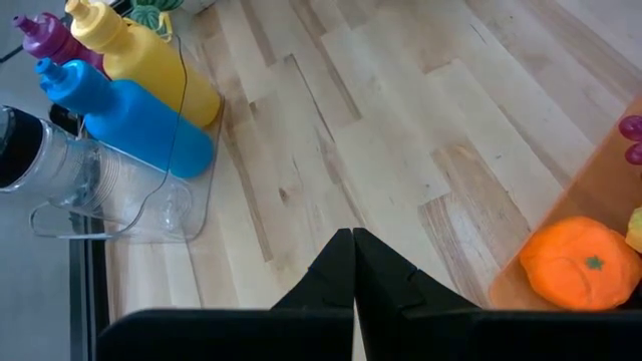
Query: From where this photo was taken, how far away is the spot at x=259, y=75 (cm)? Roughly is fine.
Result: 47 centimetres
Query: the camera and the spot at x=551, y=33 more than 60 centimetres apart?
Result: nope
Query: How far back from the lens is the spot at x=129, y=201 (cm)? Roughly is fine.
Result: 34 centimetres
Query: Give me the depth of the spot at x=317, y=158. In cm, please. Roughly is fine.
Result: 39 centimetres
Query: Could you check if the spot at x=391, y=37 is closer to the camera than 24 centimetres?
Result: nope
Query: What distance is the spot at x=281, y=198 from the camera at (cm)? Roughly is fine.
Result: 39 centimetres
